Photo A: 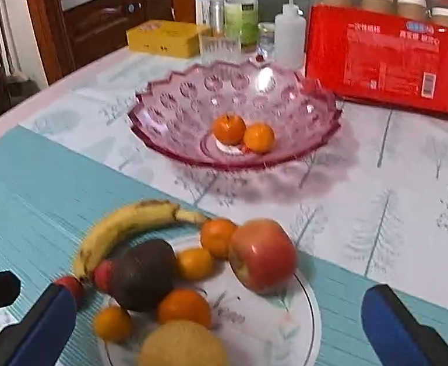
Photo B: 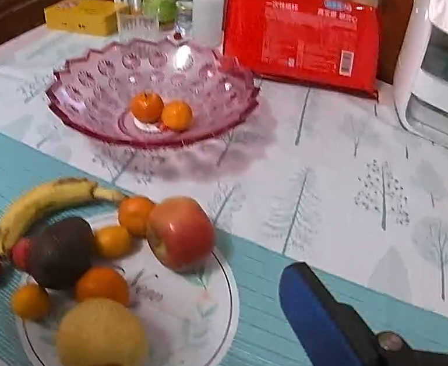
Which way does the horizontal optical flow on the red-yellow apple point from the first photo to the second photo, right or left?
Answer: Left.
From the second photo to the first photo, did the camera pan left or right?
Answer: Left.
